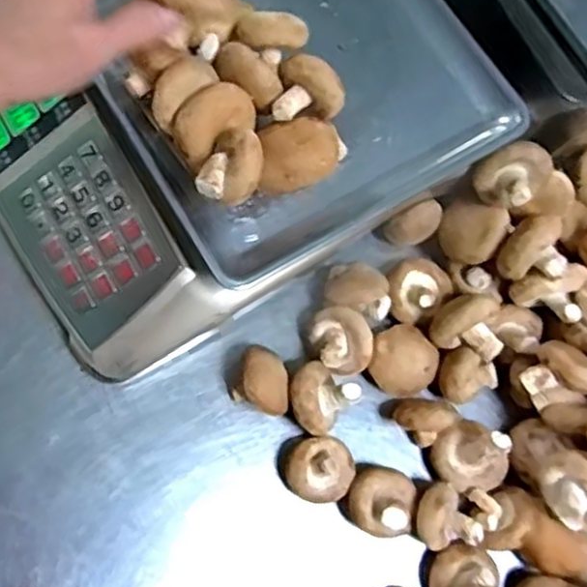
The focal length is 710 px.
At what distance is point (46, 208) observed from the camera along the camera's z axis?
1.594 ft

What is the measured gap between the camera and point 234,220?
45.2 cm

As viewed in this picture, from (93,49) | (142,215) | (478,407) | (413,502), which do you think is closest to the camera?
(93,49)

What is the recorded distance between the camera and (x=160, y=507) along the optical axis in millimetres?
497

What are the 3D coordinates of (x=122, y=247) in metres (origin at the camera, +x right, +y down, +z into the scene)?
(-0.118, -0.032, 0.472)

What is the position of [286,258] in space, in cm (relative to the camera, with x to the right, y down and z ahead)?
(-0.6, -2.2, 44.1)

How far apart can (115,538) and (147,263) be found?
0.620 ft

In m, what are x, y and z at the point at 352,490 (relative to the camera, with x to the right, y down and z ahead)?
(0.037, 0.133, 0.510)

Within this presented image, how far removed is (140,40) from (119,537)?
0.328 m

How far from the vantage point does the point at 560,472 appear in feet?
1.654

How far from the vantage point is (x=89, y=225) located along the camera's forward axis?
1.567 feet

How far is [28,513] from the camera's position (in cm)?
47.1

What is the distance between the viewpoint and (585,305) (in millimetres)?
532

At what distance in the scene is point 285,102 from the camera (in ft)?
1.394

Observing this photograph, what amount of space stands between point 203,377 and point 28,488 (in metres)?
0.145

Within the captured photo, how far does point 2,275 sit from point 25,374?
7.6 cm

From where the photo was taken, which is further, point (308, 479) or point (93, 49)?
point (308, 479)

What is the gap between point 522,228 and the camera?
52.2cm

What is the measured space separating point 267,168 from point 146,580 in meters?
0.287

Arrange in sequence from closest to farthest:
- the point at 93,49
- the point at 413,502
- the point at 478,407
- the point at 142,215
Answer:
the point at 93,49, the point at 142,215, the point at 413,502, the point at 478,407

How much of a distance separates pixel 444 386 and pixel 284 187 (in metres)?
0.206

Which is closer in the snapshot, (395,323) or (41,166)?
(41,166)
